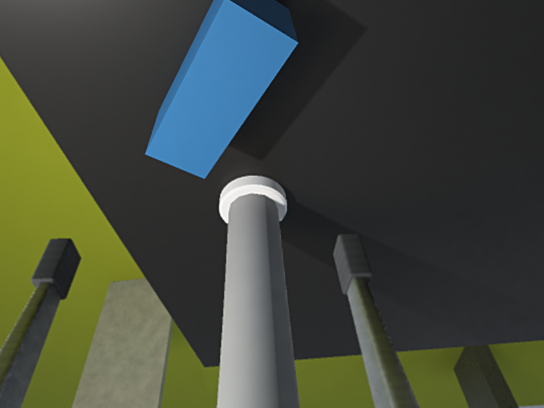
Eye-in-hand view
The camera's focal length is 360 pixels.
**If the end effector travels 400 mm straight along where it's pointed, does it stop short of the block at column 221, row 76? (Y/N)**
N

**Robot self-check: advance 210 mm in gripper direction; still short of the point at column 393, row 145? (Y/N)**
Y

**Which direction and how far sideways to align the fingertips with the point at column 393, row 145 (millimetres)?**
Right by 196 mm

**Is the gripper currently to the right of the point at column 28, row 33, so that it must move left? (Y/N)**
Y

